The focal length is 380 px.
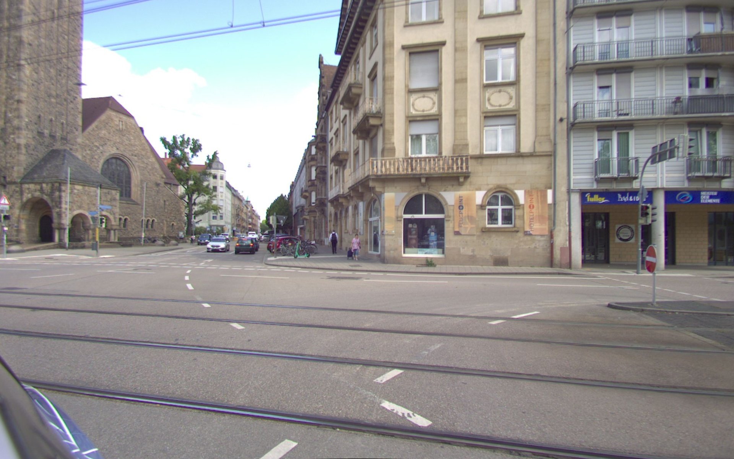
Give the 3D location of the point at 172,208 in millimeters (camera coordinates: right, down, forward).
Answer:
(-32663, -3337, 65875)

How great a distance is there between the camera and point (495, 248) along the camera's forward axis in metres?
19.5

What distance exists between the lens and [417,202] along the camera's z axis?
67.7 feet

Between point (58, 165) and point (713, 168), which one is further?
point (58, 165)

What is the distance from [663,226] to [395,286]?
14.2 metres

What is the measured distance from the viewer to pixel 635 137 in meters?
18.6

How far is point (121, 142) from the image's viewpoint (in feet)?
178

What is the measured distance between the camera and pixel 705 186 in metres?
18.0

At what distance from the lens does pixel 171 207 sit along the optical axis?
65614mm

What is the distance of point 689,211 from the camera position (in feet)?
70.2

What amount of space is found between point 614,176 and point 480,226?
22.2ft

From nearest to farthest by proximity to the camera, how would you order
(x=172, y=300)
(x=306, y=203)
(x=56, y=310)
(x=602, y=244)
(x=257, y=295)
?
1. (x=56, y=310)
2. (x=172, y=300)
3. (x=257, y=295)
4. (x=602, y=244)
5. (x=306, y=203)

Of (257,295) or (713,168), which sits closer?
(257,295)

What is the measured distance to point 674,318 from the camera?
7.39 meters

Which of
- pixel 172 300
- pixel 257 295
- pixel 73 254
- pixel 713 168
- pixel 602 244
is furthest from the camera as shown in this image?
pixel 73 254

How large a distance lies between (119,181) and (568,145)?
57366 millimetres

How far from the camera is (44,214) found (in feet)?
138

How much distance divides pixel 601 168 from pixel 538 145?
3058 mm

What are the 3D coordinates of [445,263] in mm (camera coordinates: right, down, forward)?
(4403, 1804, 19978)

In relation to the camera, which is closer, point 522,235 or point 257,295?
point 257,295

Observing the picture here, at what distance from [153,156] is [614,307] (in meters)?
79.7

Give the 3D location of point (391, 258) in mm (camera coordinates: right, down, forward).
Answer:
(1634, 1574, 20574)

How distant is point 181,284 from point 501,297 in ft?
35.3
